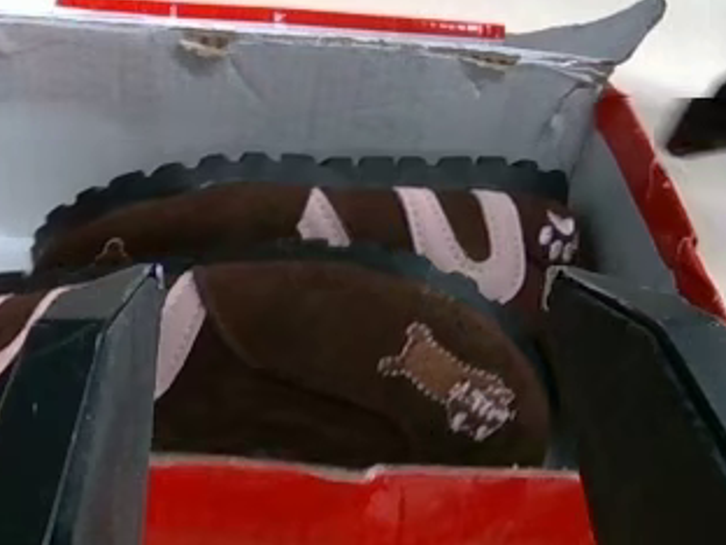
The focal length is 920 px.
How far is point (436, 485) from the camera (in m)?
0.157
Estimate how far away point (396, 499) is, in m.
0.160
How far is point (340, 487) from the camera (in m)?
0.157
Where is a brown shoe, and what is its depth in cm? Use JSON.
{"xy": [492, 222], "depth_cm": 25.0}
